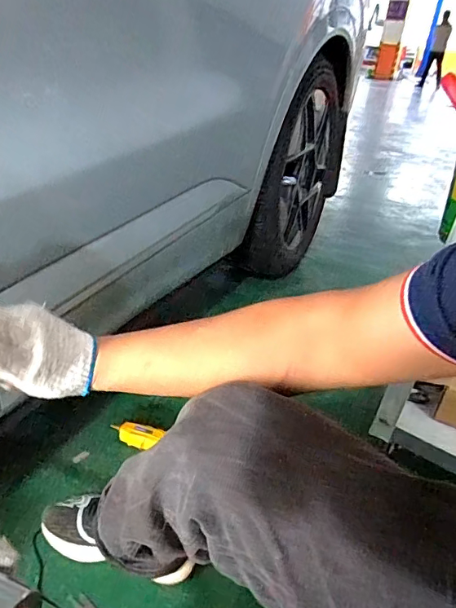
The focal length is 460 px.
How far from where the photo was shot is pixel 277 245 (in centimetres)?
166.1

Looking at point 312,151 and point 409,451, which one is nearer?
point 409,451

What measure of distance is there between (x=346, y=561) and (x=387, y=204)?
8.382 feet

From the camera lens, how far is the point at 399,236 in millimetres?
2214

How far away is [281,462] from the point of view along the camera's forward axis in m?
0.364

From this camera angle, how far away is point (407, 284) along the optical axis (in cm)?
36.3

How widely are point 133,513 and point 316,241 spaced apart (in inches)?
64.89

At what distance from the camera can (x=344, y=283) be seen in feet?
5.878

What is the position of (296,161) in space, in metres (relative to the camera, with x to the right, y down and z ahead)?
(0.216, -0.455, 1.564)

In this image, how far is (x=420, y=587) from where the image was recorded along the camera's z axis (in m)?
0.344

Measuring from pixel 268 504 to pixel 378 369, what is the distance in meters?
0.145

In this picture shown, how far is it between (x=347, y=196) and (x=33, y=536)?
244.1cm

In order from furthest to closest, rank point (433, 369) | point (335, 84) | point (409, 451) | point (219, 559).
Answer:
point (335, 84) → point (409, 451) → point (219, 559) → point (433, 369)

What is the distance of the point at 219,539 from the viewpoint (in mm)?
407

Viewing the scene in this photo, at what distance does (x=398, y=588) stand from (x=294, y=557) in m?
0.078

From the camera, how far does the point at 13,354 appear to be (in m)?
0.389

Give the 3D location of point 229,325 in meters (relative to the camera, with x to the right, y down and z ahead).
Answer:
(0.001, 0.022, 0.454)

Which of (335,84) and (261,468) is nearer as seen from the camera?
(261,468)

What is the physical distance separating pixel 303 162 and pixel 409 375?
1357 mm

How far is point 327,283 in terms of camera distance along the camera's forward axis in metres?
1.765

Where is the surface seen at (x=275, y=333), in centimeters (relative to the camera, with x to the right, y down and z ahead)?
(4.3, 2.9, 43.8)

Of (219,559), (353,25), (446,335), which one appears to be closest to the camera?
(446,335)

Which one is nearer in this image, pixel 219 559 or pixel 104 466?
pixel 219 559
